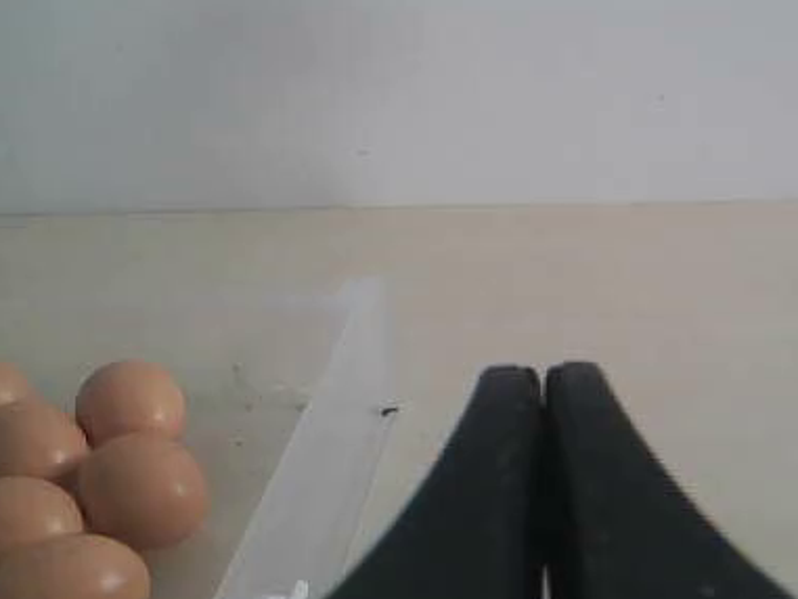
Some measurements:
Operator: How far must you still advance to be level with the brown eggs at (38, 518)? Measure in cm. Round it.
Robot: 22 cm
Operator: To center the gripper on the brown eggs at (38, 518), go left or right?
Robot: left
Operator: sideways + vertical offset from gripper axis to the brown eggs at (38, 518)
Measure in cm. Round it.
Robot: left 18 cm, down 19 cm
